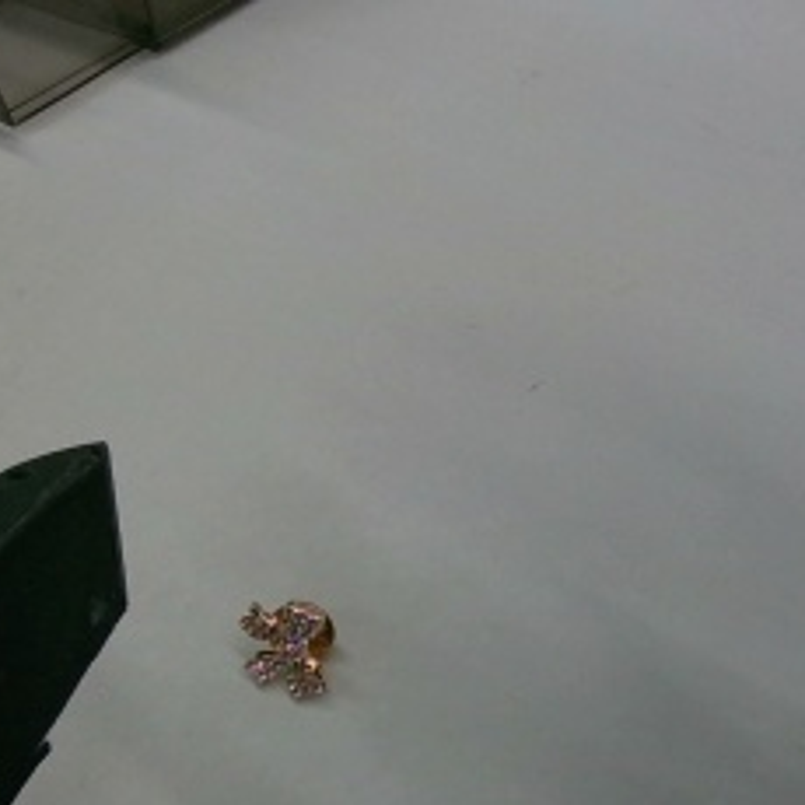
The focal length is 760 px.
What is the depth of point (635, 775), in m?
0.114
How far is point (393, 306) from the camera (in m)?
0.178
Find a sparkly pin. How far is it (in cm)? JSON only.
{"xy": [295, 628], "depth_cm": 12.6}
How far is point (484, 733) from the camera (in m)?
0.119
